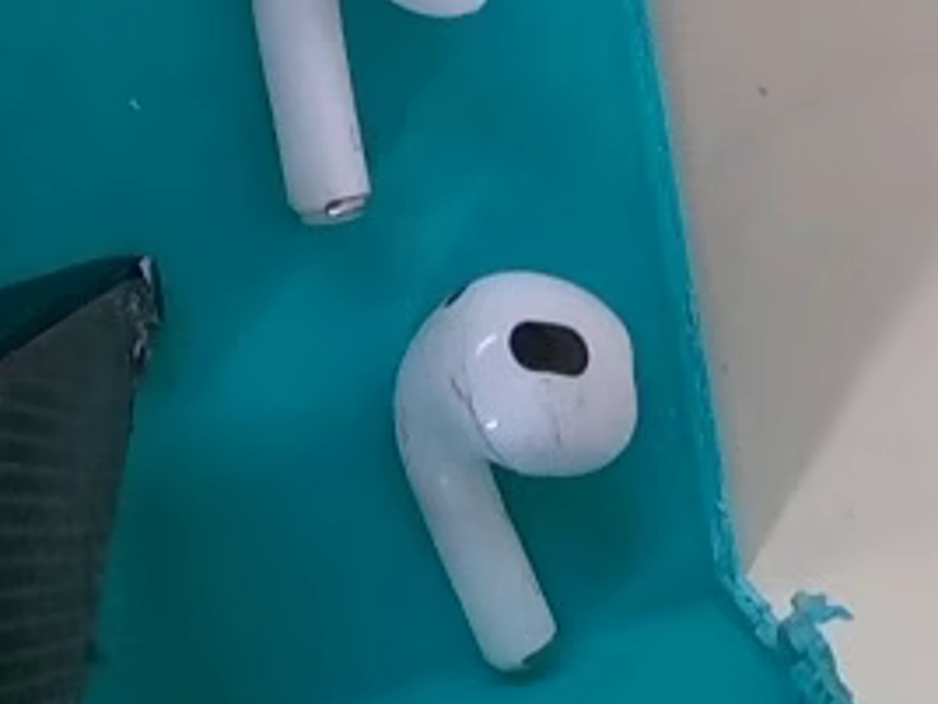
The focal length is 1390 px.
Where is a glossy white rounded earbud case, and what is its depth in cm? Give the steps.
Pixel: (516, 376)
Edges: (448, 578), (562, 281)
Apparent span = sqrt((562 - 448)^2 + (578 - 281)^2) = 318 px
Actual span: about 2.8 cm
Distance = focal length * actual span / apparent span = 1390 * 2.8 / 318 = 12.2 cm
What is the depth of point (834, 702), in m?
0.115
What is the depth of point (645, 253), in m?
0.130
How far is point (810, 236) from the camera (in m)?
0.135
